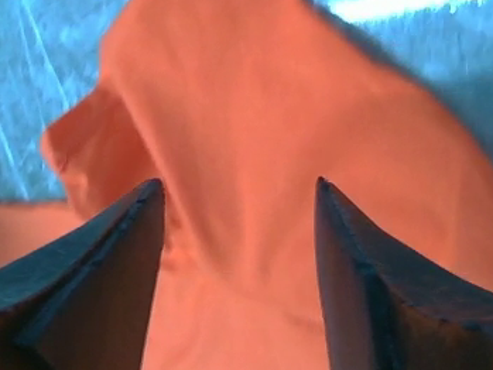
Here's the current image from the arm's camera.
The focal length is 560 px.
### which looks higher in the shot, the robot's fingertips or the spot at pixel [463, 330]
the robot's fingertips

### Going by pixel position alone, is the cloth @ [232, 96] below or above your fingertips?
above

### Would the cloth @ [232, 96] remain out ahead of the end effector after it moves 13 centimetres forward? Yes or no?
no

